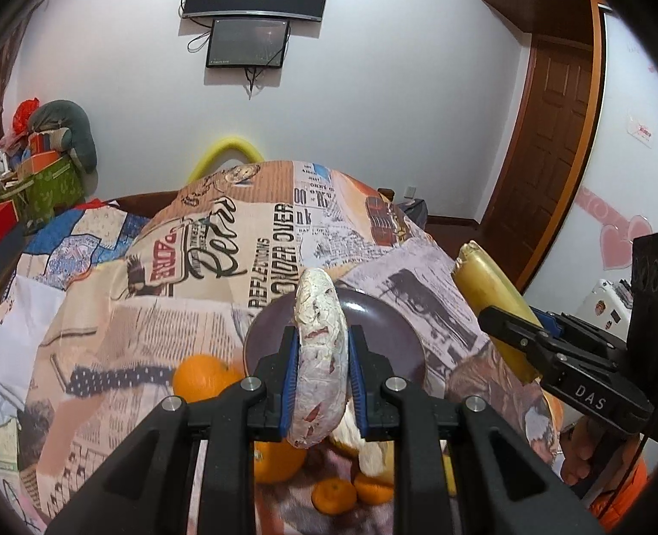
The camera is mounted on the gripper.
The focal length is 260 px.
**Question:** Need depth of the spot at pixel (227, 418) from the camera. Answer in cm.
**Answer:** 6.1 cm.

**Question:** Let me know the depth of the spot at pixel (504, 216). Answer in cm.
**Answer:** Roughly 187.8 cm from the viewpoint.

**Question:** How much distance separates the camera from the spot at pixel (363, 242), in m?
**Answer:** That's 0.512 m.

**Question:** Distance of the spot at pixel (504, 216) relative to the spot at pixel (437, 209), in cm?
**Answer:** About 62.8 cm.

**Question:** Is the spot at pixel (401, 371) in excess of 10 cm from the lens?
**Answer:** Yes

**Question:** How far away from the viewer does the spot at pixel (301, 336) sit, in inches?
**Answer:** Estimated at 4.2 in.

